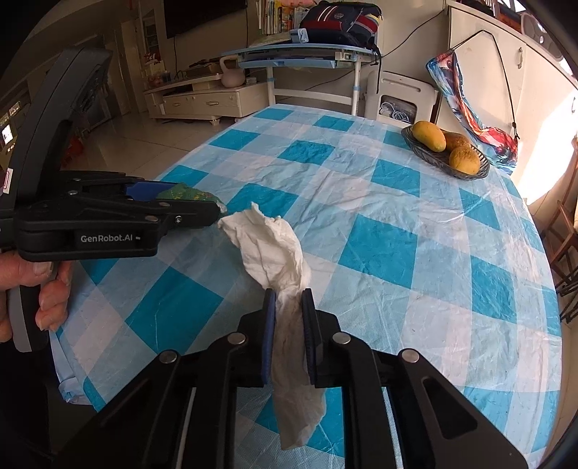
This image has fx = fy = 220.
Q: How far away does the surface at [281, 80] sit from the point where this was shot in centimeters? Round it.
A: 129 cm
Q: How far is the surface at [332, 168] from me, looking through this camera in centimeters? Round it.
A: 23 cm
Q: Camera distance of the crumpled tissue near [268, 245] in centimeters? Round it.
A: 13 cm
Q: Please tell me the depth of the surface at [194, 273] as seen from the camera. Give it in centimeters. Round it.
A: 15 cm
